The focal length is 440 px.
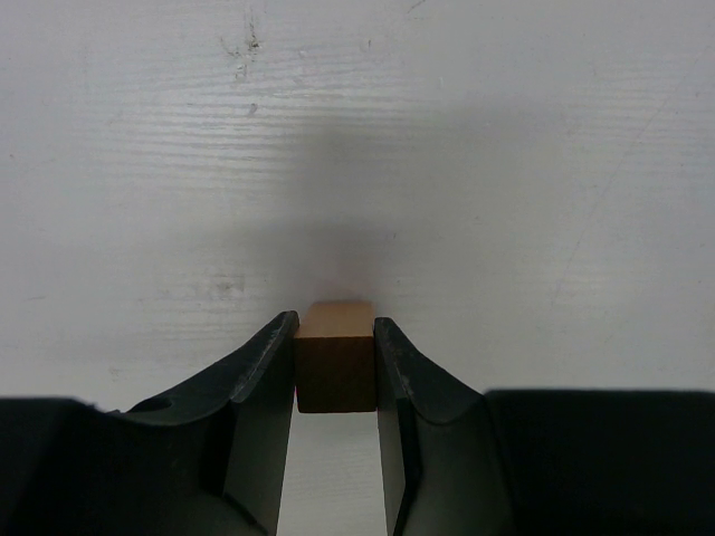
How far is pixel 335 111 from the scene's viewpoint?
0.161 meters

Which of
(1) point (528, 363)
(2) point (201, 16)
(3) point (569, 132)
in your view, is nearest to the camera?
(2) point (201, 16)

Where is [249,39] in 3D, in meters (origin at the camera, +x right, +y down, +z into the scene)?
(-0.036, -0.083, 0.153)

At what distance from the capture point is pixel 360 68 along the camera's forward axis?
15.8 cm

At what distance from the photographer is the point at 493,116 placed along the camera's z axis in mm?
167

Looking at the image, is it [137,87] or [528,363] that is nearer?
[137,87]

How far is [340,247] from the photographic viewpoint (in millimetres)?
175

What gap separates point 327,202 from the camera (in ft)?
0.557

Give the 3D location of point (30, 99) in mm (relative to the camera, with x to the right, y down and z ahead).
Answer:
(-113, -62, 152)

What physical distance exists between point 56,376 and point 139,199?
0.275 ft

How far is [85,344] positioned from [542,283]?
0.192 meters

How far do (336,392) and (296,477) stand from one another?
0.036 meters

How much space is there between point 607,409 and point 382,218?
5.63 inches

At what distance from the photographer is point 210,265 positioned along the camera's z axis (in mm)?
172

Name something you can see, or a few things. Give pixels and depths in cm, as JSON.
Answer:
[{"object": "tan block", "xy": [334, 360], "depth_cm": 13.0}]

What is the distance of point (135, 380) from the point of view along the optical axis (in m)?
0.182

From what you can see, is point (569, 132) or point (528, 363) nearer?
point (569, 132)

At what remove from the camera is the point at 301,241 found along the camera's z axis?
173 millimetres
